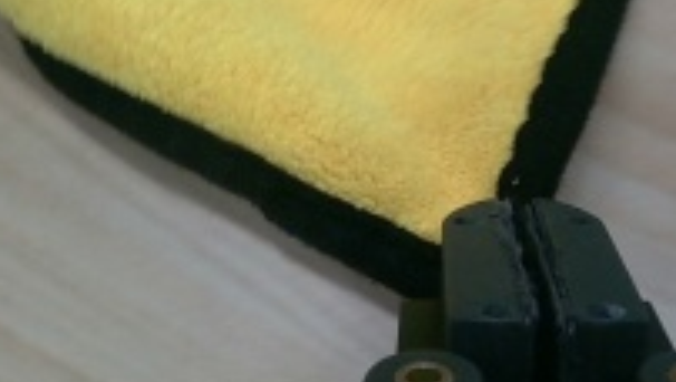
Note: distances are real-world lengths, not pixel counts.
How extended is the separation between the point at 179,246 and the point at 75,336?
23mm

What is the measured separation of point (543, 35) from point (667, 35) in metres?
0.029

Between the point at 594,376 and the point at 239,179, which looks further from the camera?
the point at 239,179

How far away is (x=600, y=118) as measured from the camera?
0.440ft

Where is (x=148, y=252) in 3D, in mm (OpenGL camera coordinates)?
(-33, -11, -138)

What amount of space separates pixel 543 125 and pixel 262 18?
56 millimetres

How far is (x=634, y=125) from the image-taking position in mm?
133

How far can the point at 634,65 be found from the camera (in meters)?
0.140

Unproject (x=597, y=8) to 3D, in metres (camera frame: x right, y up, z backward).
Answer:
(0.053, 0.038, -0.144)

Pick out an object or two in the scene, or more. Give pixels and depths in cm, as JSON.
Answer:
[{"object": "cloth", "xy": [322, 18], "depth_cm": 14.1}]

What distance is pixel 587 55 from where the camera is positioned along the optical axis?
13.6 centimetres

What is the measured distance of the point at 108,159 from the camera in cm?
15.0

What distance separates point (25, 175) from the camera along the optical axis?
15.2cm

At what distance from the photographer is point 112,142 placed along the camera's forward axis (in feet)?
0.500

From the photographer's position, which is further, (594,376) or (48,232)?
(48,232)

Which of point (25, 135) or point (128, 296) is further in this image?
point (25, 135)

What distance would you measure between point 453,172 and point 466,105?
16mm

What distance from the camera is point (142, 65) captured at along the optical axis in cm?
14.9
